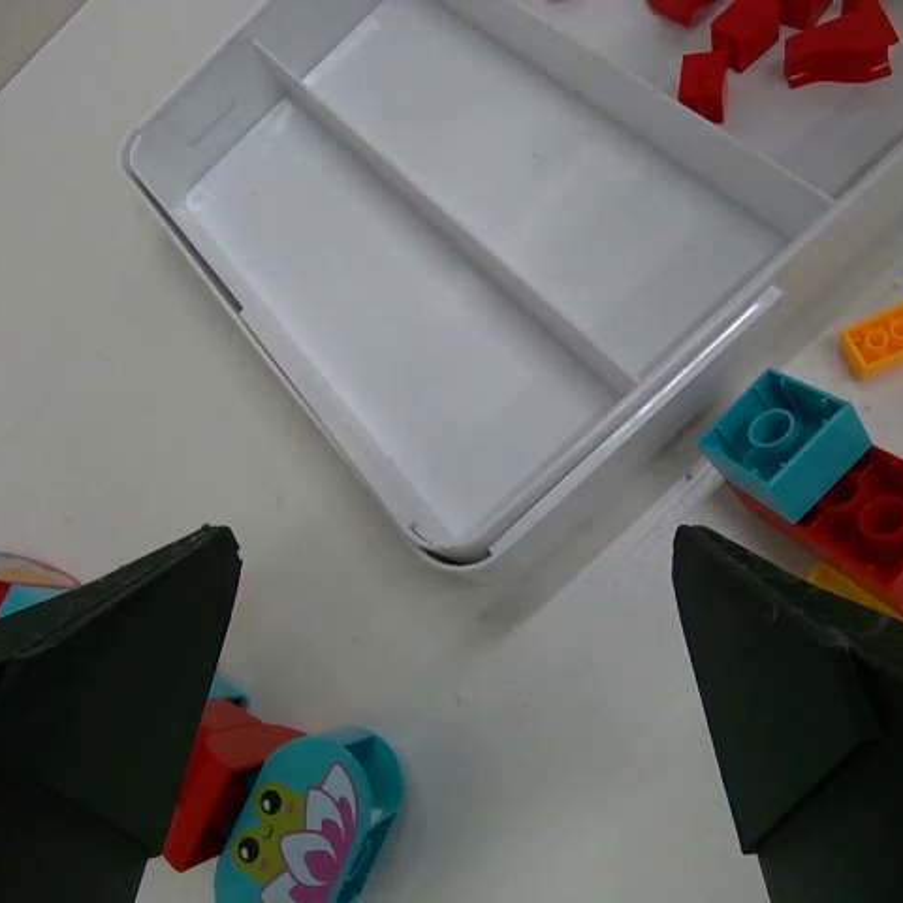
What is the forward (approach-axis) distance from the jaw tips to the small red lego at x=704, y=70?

19.8 cm more.

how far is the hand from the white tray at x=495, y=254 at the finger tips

The gap is 15.9 cm.

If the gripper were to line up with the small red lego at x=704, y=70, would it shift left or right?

I'd say right.

